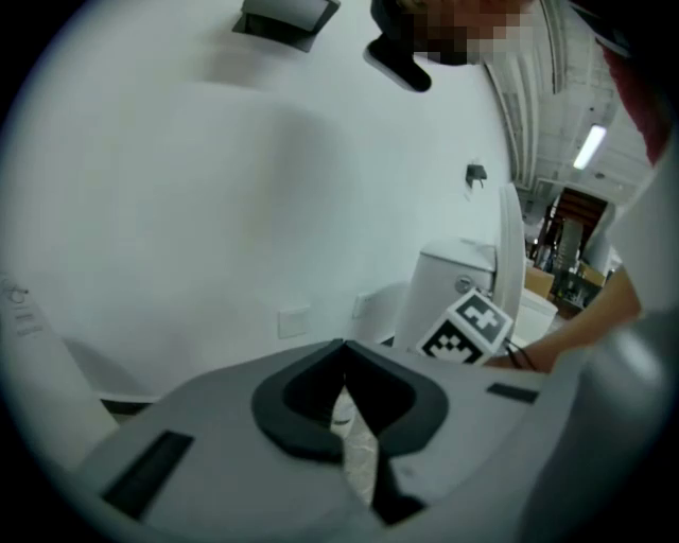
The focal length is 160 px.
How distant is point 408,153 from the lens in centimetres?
42.9

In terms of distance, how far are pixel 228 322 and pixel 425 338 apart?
0.382m

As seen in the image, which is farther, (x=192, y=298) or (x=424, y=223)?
(x=424, y=223)

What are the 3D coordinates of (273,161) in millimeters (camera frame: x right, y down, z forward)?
(-126, -197, 253)

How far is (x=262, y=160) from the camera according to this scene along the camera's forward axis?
24.2cm

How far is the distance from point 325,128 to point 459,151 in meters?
0.797

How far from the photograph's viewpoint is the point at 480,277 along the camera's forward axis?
0.256 meters

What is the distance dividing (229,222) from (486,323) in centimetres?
40.9

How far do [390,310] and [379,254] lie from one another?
305mm

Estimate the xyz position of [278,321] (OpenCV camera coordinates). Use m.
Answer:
(-0.159, 0.139, 0.380)

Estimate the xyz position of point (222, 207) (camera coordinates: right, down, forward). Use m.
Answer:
(-0.209, -0.106, 0.234)

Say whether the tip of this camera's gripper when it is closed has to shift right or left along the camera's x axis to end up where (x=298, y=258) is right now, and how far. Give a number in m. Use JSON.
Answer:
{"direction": "left", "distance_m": 0.104}

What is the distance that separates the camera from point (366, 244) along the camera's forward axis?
1.504 ft

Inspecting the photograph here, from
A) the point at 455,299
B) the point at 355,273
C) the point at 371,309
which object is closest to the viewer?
the point at 455,299

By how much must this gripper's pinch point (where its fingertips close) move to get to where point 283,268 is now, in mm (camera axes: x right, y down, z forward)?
(-135, -50, 234)

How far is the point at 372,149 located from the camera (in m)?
0.357

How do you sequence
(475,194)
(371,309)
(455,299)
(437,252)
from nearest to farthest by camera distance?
(455,299) → (437,252) → (371,309) → (475,194)

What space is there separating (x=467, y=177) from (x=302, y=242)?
1026 millimetres

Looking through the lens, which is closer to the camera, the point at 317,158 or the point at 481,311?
the point at 481,311

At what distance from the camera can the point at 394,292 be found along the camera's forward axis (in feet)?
2.095

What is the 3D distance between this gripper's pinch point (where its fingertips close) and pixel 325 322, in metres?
0.387

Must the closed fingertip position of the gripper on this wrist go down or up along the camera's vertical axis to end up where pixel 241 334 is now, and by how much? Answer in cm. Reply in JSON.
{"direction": "down", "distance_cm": 10.8}

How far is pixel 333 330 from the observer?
50.9 centimetres

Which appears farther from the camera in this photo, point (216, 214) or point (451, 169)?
point (451, 169)

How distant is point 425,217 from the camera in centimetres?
59.6

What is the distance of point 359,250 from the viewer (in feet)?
1.480
